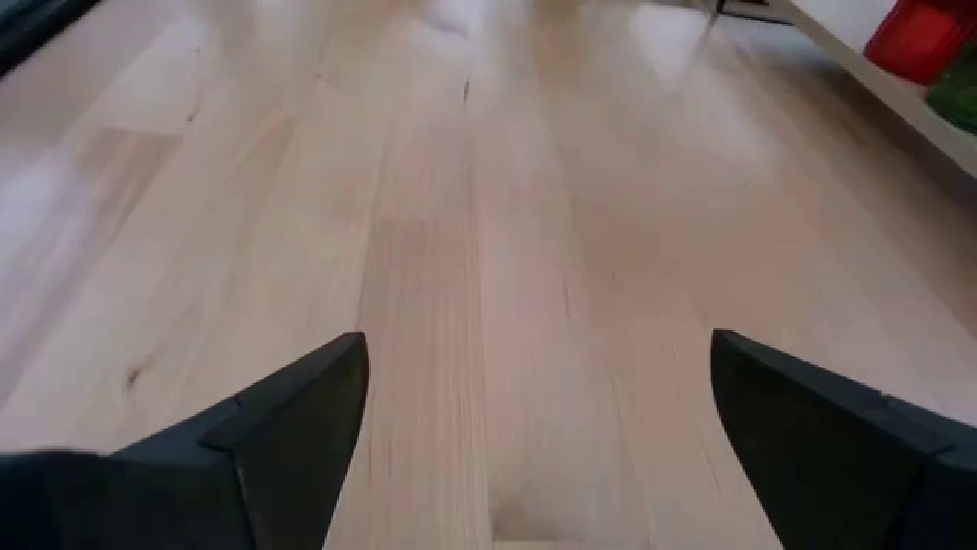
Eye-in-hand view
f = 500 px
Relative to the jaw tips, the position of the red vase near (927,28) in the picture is higher.
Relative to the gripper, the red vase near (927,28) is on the right.
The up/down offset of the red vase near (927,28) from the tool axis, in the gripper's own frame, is 0.094 m up.
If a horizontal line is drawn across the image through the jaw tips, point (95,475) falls below it.
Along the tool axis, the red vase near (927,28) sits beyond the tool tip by 0.254 m.
